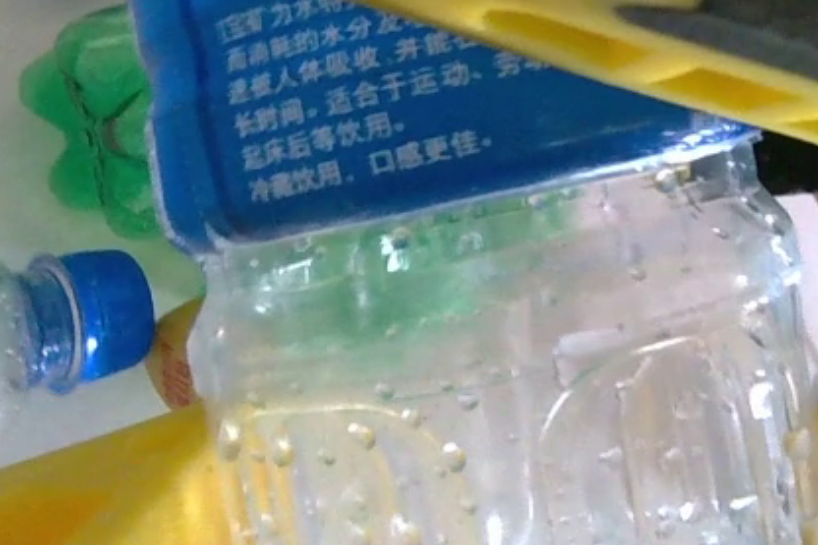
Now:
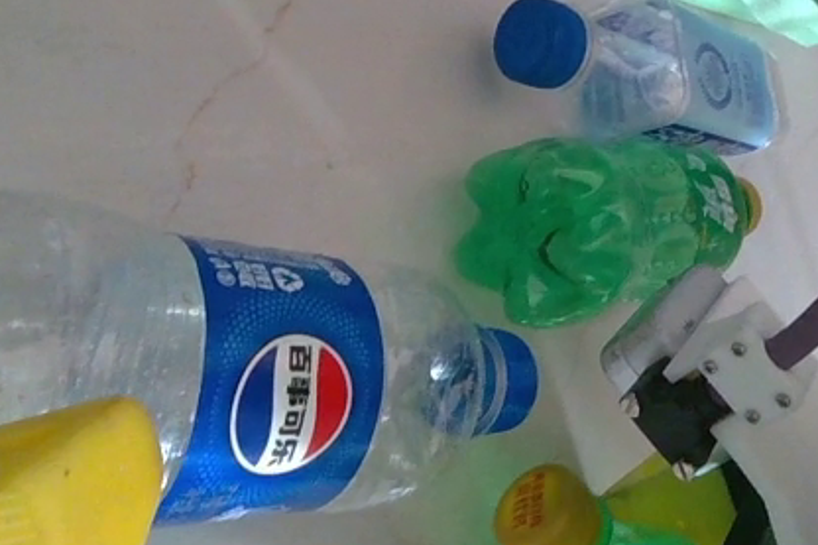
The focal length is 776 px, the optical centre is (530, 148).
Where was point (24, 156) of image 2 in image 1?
out of view
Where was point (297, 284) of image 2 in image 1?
out of view
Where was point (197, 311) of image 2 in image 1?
out of view
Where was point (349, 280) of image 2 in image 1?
out of view
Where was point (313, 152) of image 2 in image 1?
out of view
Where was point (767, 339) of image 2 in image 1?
moved
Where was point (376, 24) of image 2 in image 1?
out of view
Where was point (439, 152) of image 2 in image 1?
[4, 75]
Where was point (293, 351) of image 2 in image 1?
out of view
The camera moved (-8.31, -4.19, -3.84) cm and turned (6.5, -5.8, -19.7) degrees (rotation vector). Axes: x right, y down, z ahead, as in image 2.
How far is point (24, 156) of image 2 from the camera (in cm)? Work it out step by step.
In image 1: out of view, so can't triangulate
Depth by eye ≈ 17.4 cm
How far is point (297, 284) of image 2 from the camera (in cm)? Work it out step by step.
In image 1: out of view, so can't triangulate
Depth by eye ≈ 16.0 cm
